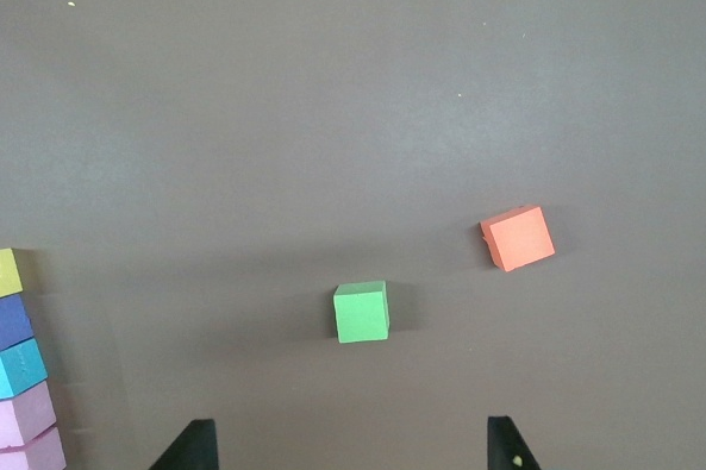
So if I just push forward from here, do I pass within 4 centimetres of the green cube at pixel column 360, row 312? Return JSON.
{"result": false}

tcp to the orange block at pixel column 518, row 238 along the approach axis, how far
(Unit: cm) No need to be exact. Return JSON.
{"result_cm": 37}

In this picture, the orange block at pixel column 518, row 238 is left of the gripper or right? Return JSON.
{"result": "right"}

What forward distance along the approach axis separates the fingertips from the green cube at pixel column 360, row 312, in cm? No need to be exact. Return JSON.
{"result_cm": 38}

